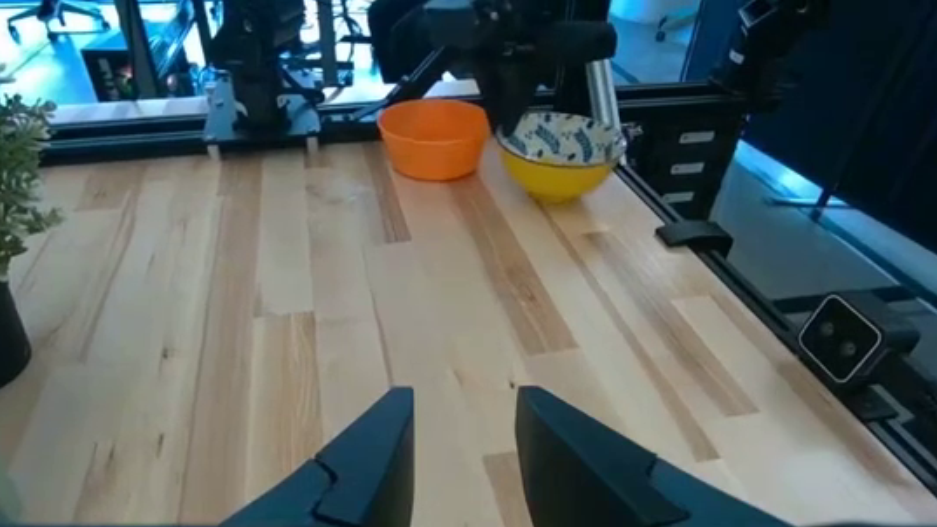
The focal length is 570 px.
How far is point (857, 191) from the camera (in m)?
2.129
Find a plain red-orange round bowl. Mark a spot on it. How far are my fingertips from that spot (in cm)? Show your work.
Where the fingertips would meet: at (470, 416), depth ≈ 11.0 cm
Plain red-orange round bowl: at (454, 121), depth ≈ 62.6 cm
Forward = object depth − fingertip depth = 62.6 − 11.0 = 51.6 cm
Right of the fingertips ≈ 3.1 cm
Down from the fingertips ≈ -23.7 cm
Distance = √(forward² + right² + down²) = √(51.6² + 3.1² + (-23.7)²) = 56.9 cm
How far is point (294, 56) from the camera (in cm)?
60.9
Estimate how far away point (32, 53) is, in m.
3.345
